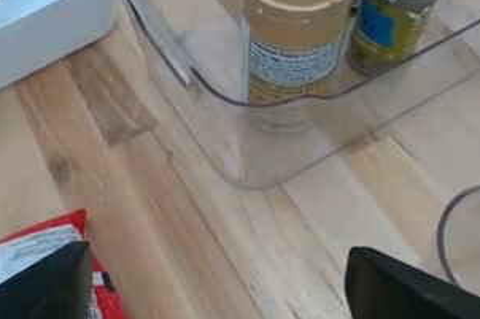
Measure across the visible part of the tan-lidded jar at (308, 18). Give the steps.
True size ~ 5.4 cm
Edge pixels: (243, 18), (348, 18)
Size in pixels = 348 - 243 = 105 px
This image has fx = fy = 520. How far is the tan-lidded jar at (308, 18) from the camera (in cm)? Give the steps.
Depth = focal length * true size / size in pixels = 520 * 5.4 / 105 = 26.7 cm
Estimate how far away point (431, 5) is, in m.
0.31
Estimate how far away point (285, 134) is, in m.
0.27
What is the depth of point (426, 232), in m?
0.31
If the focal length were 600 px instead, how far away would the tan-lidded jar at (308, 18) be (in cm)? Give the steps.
Depth = focal length * true size / size in pixels = 600 * 5.4 / 105 = 30.9 cm
